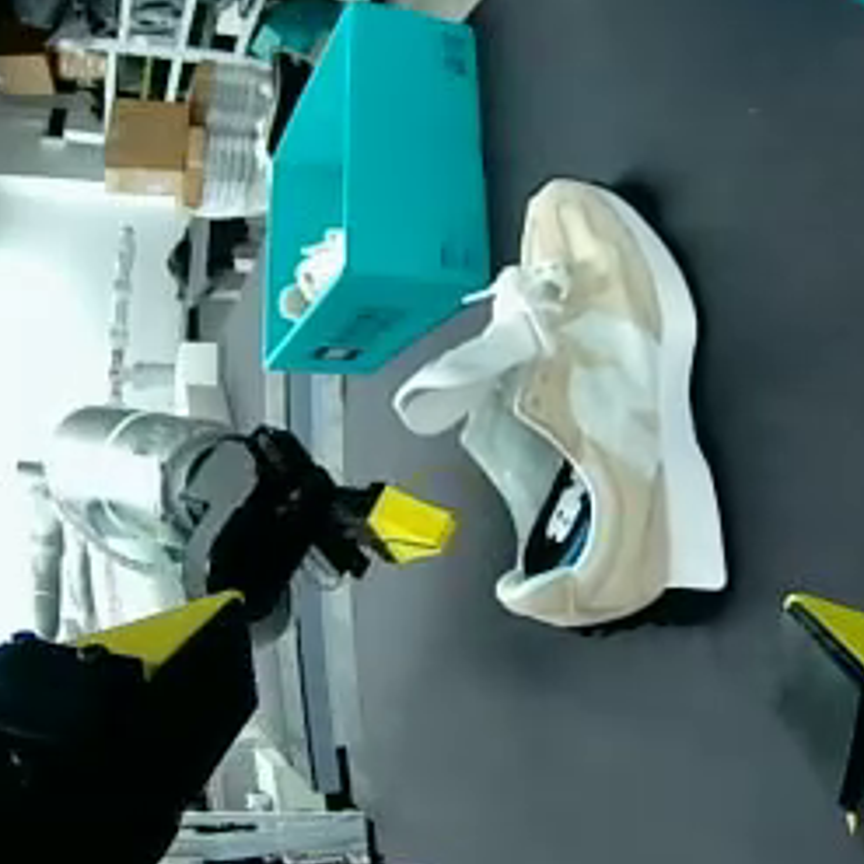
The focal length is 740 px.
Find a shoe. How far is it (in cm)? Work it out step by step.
Location: (575, 407)
Edges: (405, 425), (687, 390)
Apparent size = sqrt((687 - 405)^2 + (425 - 390)^2) = 284 px
True size: about 16.0 cm
Depth = focal length * true size / apparent size = 740 * 16.0 / 284 = 41.7 cm
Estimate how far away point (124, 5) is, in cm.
320.2
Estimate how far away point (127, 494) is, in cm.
46.2
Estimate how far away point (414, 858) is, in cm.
78.0
